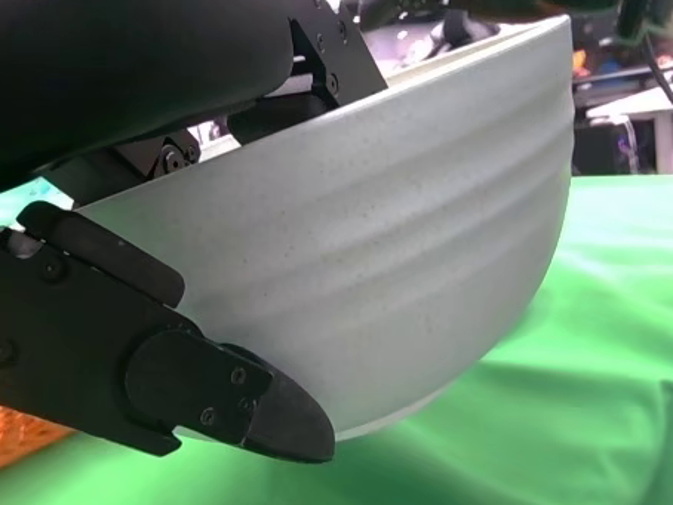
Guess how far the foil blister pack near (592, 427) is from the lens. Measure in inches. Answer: No foil blister pack visible.
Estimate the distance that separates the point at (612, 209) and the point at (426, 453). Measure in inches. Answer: 18.1
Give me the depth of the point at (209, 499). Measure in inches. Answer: 10.1
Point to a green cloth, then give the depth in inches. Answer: (593, 376), 12.0 inches
